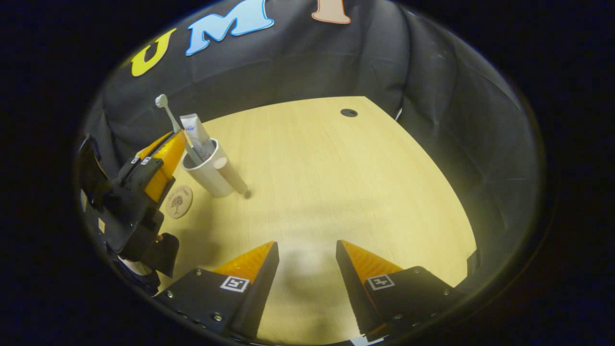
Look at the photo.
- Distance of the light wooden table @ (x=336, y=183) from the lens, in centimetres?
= 28.1
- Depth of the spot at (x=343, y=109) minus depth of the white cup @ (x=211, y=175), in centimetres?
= 23.7
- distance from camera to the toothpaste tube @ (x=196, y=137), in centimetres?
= 18.9
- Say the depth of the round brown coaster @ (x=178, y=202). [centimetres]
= 25.6
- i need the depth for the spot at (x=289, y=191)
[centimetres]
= 27.4
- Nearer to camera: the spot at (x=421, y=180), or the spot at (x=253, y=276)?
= spot at (x=253, y=276)
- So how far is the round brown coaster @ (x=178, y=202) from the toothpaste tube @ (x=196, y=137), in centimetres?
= 19.5
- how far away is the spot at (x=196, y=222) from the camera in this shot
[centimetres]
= 23.3
